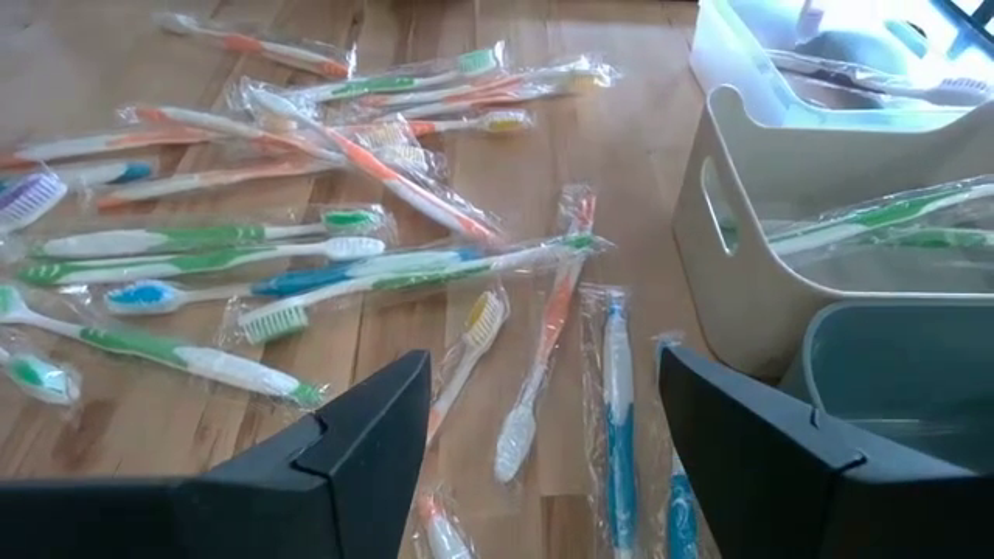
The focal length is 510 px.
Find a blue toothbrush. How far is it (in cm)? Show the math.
Pixel: (149, 295)
Edge pixels: (104, 302), (435, 266)
Size in the image = √((435 − 104)² + (302 − 266)²) = 333 px
Real size ≈ 15.9 cm
Depth = focal length × real size ÷ size in the image = 510 × 15.9 ÷ 333 = 24.4 cm
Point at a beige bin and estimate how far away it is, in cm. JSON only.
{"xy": [778, 173], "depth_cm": 30.6}
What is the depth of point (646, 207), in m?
0.318
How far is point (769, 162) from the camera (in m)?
0.300
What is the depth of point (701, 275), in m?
0.263
